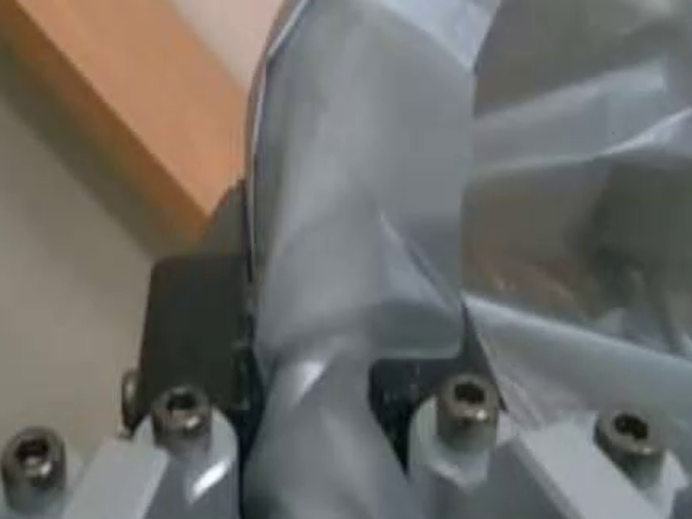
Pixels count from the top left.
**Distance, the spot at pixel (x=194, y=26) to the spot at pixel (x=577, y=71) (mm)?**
About 515 mm apart.

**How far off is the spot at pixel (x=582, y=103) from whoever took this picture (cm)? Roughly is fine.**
About 13 cm from the camera.

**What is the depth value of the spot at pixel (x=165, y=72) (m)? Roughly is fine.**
It's 0.43 m away.

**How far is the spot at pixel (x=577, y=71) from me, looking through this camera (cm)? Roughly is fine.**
Estimated at 13 cm.

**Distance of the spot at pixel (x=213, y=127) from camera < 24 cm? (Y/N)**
N

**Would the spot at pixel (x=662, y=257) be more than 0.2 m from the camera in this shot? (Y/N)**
N

